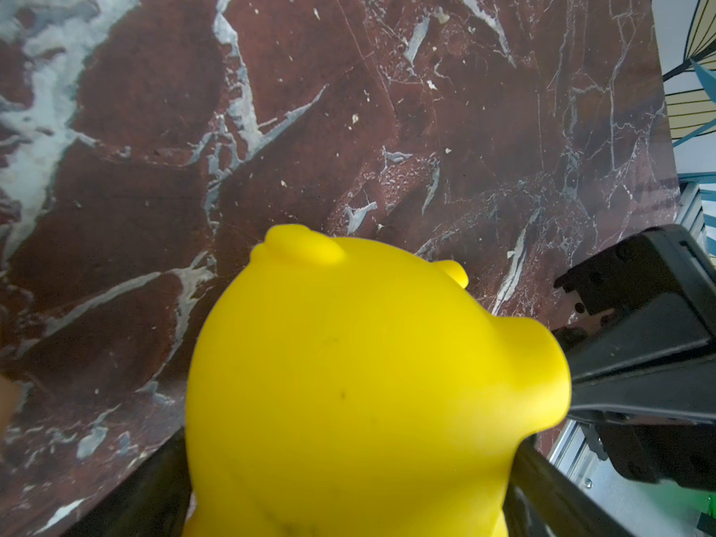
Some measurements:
Say the depth of the point at 466,406. No need to be exact. Tell me briefly.

Around 70 mm.

From where this photo was taken, how far away is the point at 684,389? No need to be exact. Tell me briefly.

The depth is 117 mm.

Estimate the distance from the camera to the point at 235,253. No need to be exact. Tell me briefly.

About 143 mm.

Tell me how far into the scene the point at 75,89 sits, measured from the camera. No need to be exact. Tell me briefly.

About 108 mm.

What's the length of the vector from the point at 210,209 to the point at 563,97? No need to be exact. Tell me briefly.

They're about 316 mm apart.

Which is closer: the point at 210,209, the point at 563,97? Tell me briefly.

The point at 210,209 is closest.

i need the depth for the point at 550,175
No need to be exact. Tell me briefly.

The camera is 279 mm from the point at 550,175.

How far are the point at 684,389 and the point at 550,175 from each other? No need to be exact. Tell me briefly.

Estimated: 208 mm.

